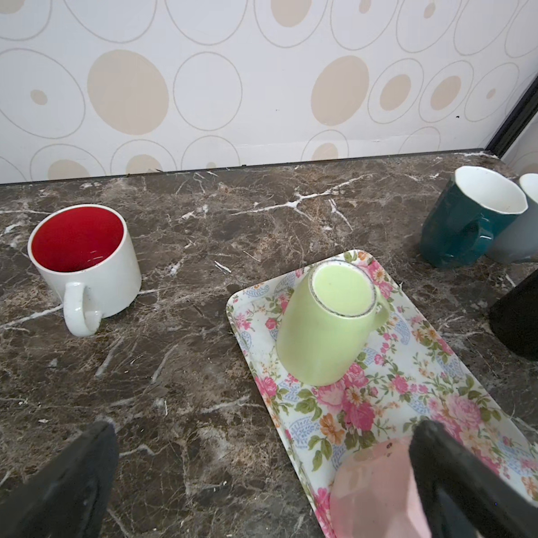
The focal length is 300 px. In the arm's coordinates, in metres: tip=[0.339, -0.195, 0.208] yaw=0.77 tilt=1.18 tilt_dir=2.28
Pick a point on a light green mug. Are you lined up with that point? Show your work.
Light green mug: at (339, 307)
Spot straight below the gripper: (230, 502)
Gap right in the image ≈ 0.073 m
Gap up in the image ≈ 0.110 m
Image right, in the arm's axes = (cos(yaw), sin(yaw)) = (cos(0.77), sin(0.77)) = (0.718, 0.696)
Image up, in the arm's axes = (-sin(yaw), cos(yaw)) = (-0.696, 0.718)
Move = gap right × image right + gap up × image up = 0.073 × (0.718, 0.696) + 0.110 × (-0.696, 0.718) = (-0.024, 0.130) m
Goal = tip + move = (0.339, -0.195) + (-0.024, 0.130) = (0.315, -0.065) m
Length of the move = √((-0.024)² + 0.130²) = 0.132 m
Lined up (within 0.02 m)? 0.132 ≥ 0.02, so no
